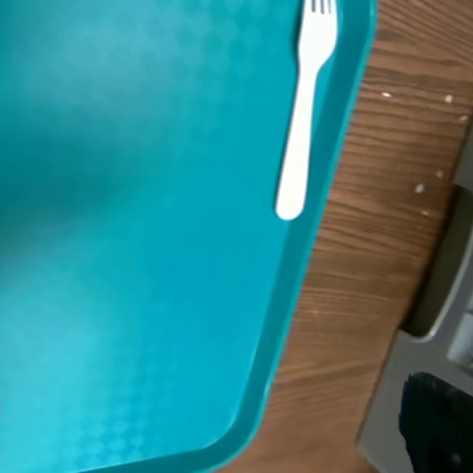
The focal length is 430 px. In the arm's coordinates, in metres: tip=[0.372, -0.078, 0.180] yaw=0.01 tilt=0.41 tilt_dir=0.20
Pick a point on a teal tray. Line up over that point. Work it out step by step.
Teal tray: pixel (36, 138)
Where the gripper would land: (74, 186)
Error right in the image: about -0.018 m
Error up in the image: about 0.029 m
Image right, in the arm's axes = (cos(yaw), sin(yaw)) = (cos(0.01), sin(0.01)) = (1.000, 0.010)
Image up, in the arm's axes = (-sin(yaw), cos(yaw)) = (-0.010, 1.000)
Move = error right * image right + error up * image up = -0.018 * (1.000, 0.010) + 0.029 * (-0.010, 1.000) = (-0.018, 0.029) m
Target = tip + move = (0.372, -0.078) + (-0.018, 0.029) = (0.354, -0.049) m
Distance to move = sqrt((-0.018)^2 + 0.029^2) = 0.034 m
Lined up to begin with (within 0.02 m)? 0.034 >= 0.02, so no
